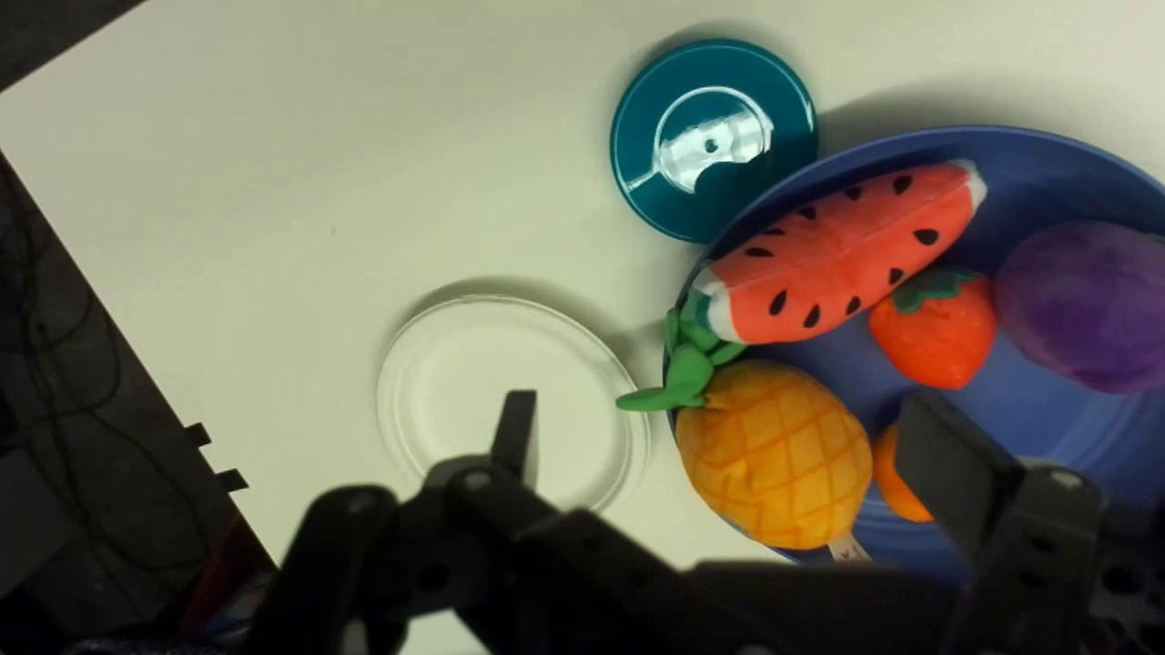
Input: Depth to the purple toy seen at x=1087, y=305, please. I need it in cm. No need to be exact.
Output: approximately 26 cm
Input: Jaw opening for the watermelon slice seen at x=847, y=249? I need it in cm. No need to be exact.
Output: approximately 5 cm
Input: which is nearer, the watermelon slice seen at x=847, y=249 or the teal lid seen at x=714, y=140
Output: the watermelon slice
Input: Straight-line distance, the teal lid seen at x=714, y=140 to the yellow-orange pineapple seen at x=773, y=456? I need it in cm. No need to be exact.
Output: approximately 15 cm
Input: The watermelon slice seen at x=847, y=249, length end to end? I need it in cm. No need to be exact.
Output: approximately 13 cm
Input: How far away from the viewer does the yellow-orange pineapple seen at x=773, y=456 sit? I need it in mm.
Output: approximately 301 mm
